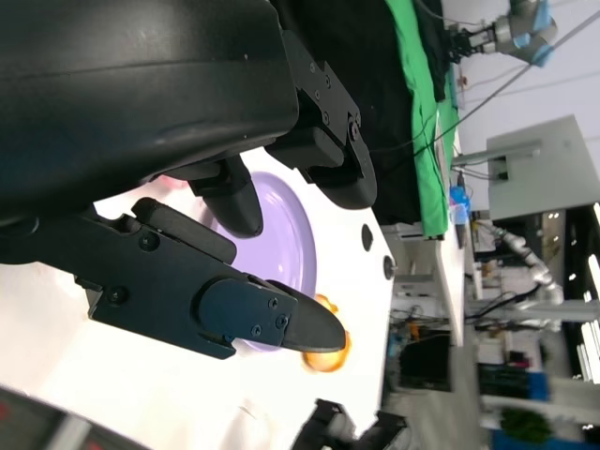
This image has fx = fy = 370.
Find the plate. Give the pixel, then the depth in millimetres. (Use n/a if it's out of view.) column 281, row 234, 489 mm
